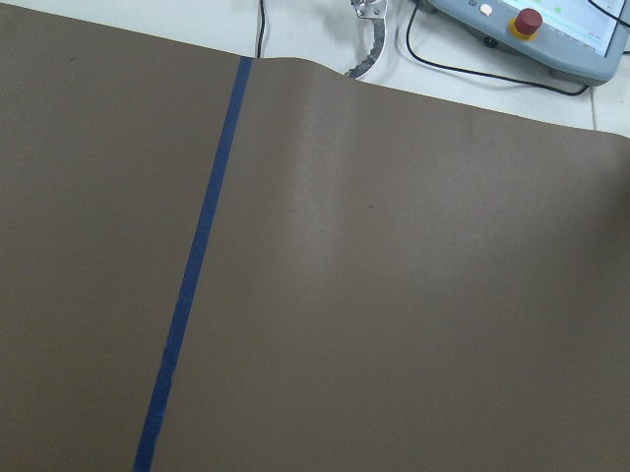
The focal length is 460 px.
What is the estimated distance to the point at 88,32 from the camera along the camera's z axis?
37.5cm

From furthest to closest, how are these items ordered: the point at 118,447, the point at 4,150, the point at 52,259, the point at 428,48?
the point at 428,48, the point at 4,150, the point at 52,259, the point at 118,447

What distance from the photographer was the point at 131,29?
0.511 meters

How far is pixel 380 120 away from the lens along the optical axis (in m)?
0.385

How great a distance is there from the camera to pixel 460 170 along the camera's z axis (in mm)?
379

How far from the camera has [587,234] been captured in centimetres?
37.5

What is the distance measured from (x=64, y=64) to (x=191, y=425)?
0.292 meters

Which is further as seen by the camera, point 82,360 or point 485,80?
point 485,80

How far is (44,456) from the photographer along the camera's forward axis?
0.878ft

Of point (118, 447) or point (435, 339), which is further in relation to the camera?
point (435, 339)

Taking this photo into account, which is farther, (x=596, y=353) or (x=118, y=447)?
(x=596, y=353)

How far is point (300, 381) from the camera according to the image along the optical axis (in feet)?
0.994

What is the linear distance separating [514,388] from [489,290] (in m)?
0.071

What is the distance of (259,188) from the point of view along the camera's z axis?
0.347 m

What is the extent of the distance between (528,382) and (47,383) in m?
0.319

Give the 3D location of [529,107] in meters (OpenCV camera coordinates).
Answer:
(0.260, -0.159, 0.556)

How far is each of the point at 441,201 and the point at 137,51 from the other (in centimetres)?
27.6

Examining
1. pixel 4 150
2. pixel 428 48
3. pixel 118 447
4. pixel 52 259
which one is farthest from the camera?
pixel 428 48

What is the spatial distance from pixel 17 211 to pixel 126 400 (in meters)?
0.152

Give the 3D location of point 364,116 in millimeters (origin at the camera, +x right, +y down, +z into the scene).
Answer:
(41, -103, 384)

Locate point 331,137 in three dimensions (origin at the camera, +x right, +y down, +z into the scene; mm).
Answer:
(13, -83, 372)

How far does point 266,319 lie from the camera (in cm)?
31.4

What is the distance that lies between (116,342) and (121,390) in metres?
0.030
